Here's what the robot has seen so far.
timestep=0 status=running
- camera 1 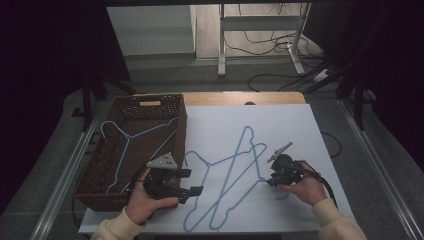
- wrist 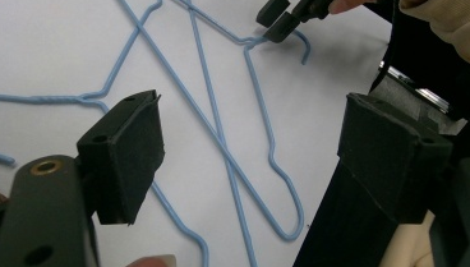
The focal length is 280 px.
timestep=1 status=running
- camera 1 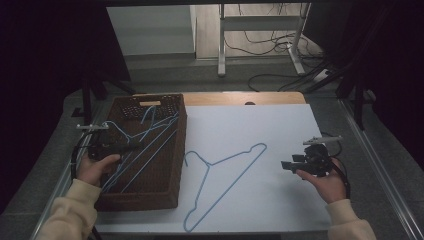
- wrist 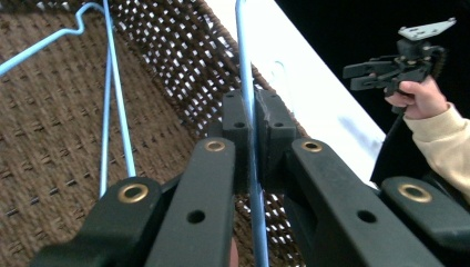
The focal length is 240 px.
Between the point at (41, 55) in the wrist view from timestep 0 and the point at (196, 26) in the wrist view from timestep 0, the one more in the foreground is the point at (41, 55) in the wrist view from timestep 0.
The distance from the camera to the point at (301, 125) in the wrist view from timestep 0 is 297 mm.
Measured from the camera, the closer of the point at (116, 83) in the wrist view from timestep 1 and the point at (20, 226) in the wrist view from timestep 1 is the point at (20, 226) in the wrist view from timestep 1.
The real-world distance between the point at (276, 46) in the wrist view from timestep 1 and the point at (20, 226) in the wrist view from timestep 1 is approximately 516 mm.
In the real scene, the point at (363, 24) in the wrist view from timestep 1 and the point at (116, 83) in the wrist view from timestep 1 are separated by 1111 mm, point to point.
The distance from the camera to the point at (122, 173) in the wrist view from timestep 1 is 209 mm.
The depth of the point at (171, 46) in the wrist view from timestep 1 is 246 mm.
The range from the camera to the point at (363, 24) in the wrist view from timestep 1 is 1027 mm.
